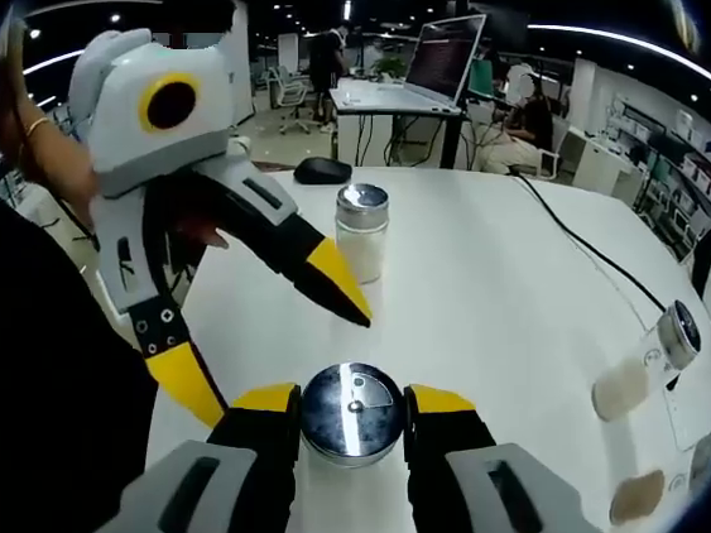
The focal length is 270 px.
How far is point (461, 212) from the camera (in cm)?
37.5
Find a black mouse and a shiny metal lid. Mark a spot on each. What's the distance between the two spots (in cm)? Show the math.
Black mouse: at (313, 172), depth ≈ 42.1 cm
Shiny metal lid: at (352, 416), depth ≈ 9.2 cm
Offset in the image plane ≈ 22.5 cm
Depth offset = 42.1 − 9.2 = 32.9 cm
Distance = √(offset in the image plane² + depth offset²) = √(22.5² + 32.9²) = 39.9 cm
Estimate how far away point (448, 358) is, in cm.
20.6
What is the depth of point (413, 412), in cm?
8.9
